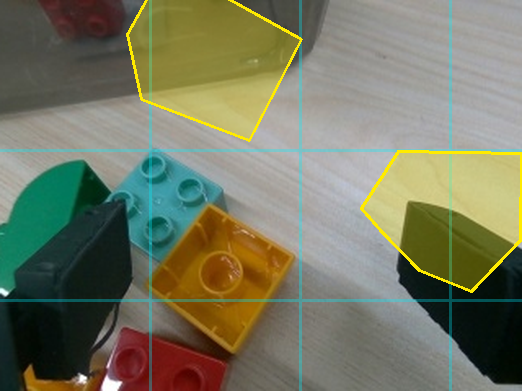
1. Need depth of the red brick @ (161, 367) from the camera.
It's roughly 3.6 in from the lens.
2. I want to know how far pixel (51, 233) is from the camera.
Its depth is about 3.8 in.
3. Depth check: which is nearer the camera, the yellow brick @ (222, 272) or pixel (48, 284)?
Pixel (48, 284) is in front.
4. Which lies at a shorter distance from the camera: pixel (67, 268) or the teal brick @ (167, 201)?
It looks like pixel (67, 268) is nearer.
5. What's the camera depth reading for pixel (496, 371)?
It's 2.6 in away.
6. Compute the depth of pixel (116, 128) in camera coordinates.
It's roughly 6.0 in from the lens.
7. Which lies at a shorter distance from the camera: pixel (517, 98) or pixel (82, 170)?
The closer one is pixel (82, 170).
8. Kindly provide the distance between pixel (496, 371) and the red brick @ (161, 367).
Somewhere around 2.9 in.
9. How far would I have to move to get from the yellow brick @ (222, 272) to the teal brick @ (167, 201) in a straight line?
Straight line: 1.2 in.
